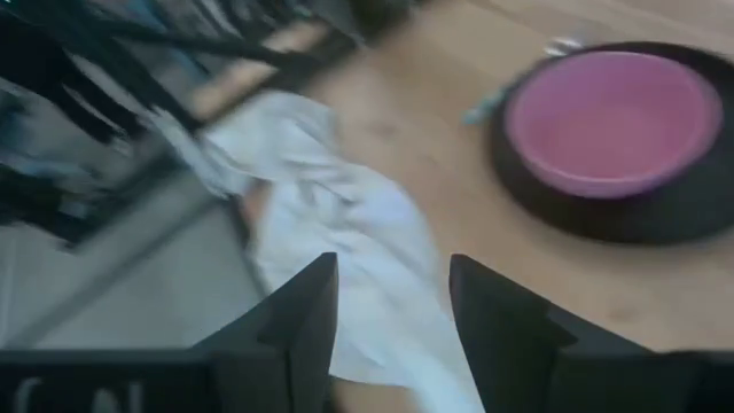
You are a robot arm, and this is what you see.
[request] right or left: which way should the black plate near (x=679, y=212) be moved, in this photo, to come into line with the gripper? Answer in JSON.
[reply] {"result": "left"}
[request] To line up with the gripper, should the pink bowl near (x=613, y=115) travel right or left across the picture? Answer in JSON.
[reply] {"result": "left"}
[request] Up or down: where is the black plate near (x=679, y=212) in the image relative to the pink bowl near (x=613, y=115)? Answer in JSON.
[reply] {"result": "down"}
